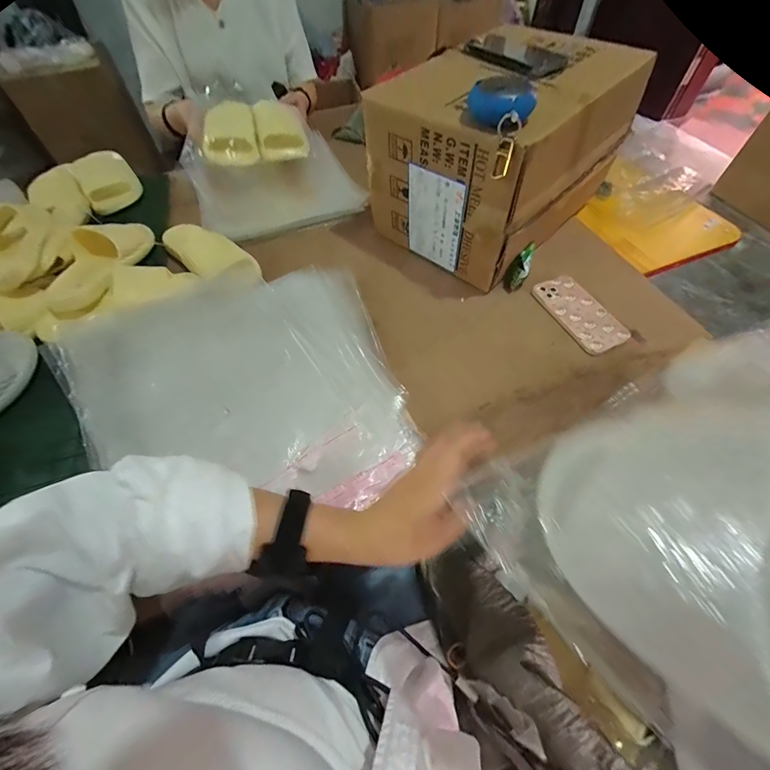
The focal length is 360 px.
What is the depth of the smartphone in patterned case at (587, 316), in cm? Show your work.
Edge pixels: (546, 280), (613, 348)
Physical size ≈ 15.9 cm
Size in the image = √((613 - 546)² + (348 - 280)²) = 95 px
Depth = focal length × physical size / size in the image = 360 × 15.9 / 95 = 60.3 cm
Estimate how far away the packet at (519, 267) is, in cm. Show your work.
Edge pixels: (535, 245), (505, 290)
Physical size ≈ 9.4 cm
Size in the image = √((535 - 505)² + (290 - 245)²) = 54 px
Depth = focal length × physical size / size in the image = 360 × 9.4 / 54 = 62.7 cm
